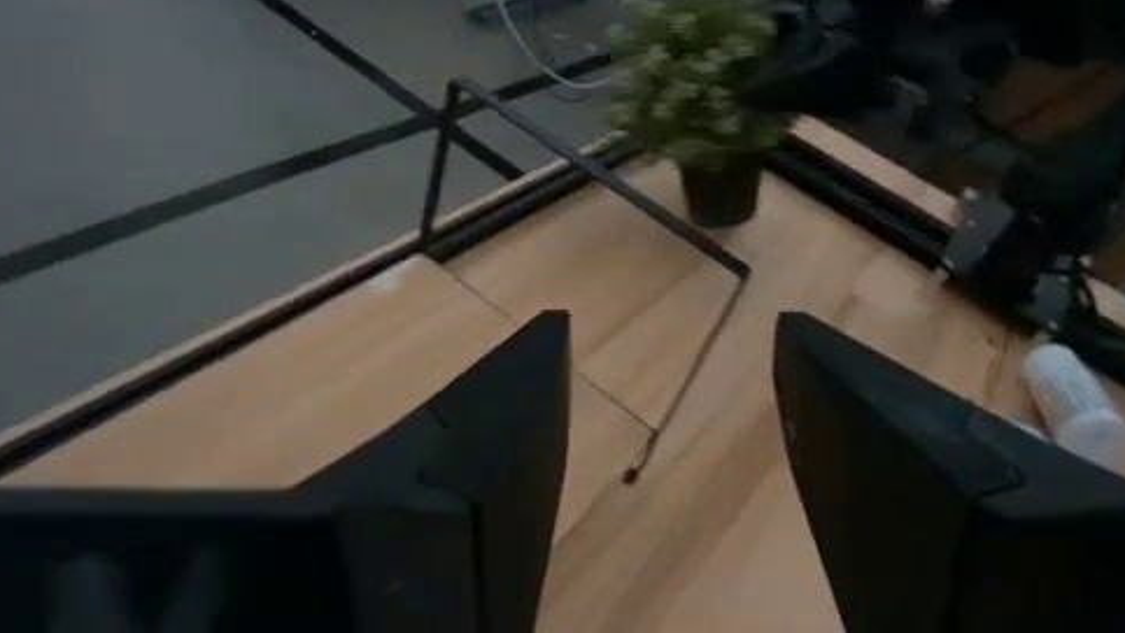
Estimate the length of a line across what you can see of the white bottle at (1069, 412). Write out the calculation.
Physical size ~ 5.0 cm
Endpoints: (1048, 427), (1103, 391)
Apparent size = sqrt((1103 - 1048)**2 + (427 - 391)**2) = 66 px
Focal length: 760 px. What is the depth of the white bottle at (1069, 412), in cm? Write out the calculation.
Distance = focal length * physical size / apparent size = 760 * 5.0 / 66 = 57.6 cm
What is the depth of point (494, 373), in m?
0.082
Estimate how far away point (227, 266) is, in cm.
158.1
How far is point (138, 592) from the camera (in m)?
0.034
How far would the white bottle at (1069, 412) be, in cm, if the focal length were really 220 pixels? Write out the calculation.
Distance = focal length * physical size / apparent size = 220 * 5.0 / 66 = 16.7 cm
